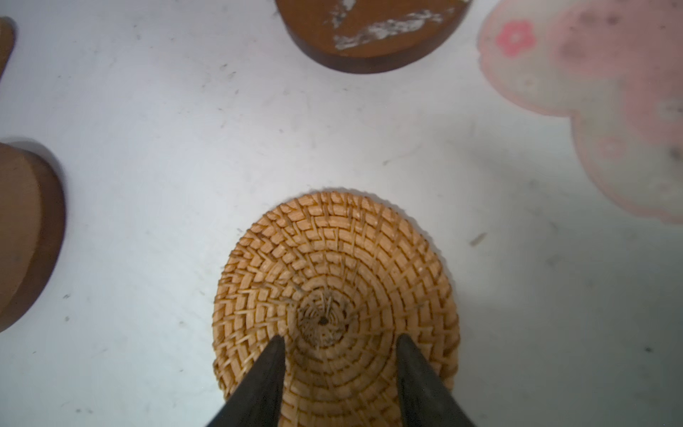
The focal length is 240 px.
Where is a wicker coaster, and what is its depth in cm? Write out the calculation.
Pixel: (333, 278)
Edges: (214, 308), (456, 310)
Apparent span = √((456 − 214)² + (310 − 308)²) = 242 px
Actual span ≈ 10.3 cm
Distance = focal length × actual span / apparent span = 240 × 10.3 / 242 = 10.2 cm
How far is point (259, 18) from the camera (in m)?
0.137
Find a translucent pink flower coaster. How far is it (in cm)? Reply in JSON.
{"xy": [587, 61], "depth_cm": 10.5}
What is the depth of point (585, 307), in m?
0.092
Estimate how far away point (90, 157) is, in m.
0.142
